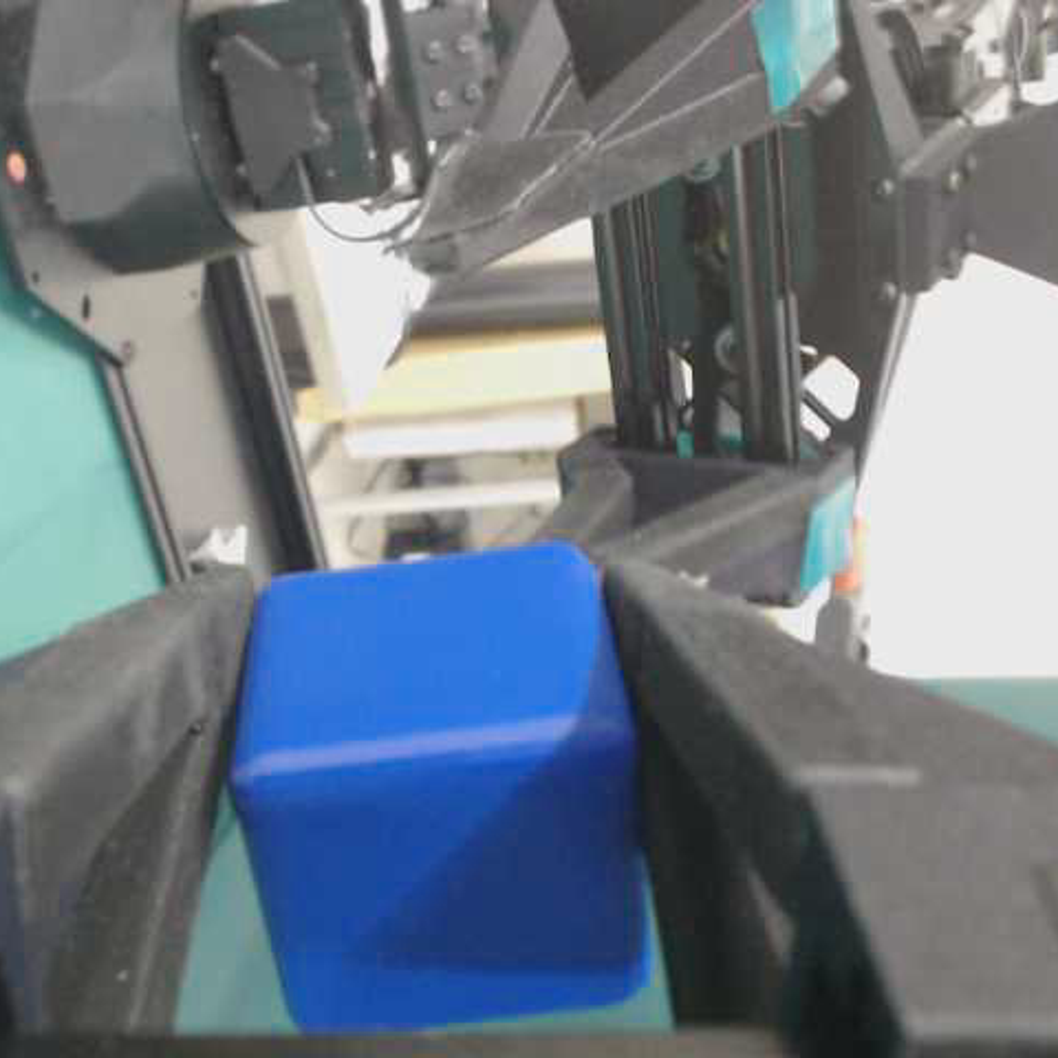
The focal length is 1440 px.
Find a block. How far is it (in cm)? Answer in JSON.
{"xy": [437, 785], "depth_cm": 13.4}
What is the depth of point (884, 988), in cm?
7.9
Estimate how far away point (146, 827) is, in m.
0.13
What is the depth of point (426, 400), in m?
1.98
